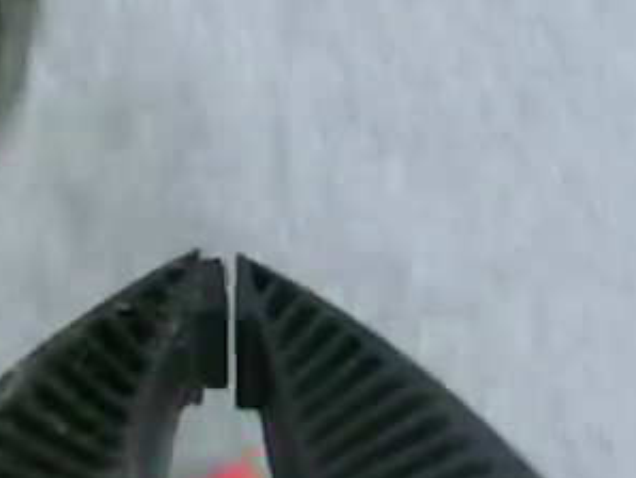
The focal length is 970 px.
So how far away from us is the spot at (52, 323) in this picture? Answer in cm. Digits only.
25.4
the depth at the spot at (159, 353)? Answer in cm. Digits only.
11.2
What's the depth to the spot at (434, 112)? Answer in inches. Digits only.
14.2
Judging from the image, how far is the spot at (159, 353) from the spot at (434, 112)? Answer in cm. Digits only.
26.3
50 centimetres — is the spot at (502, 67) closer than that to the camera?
Yes.
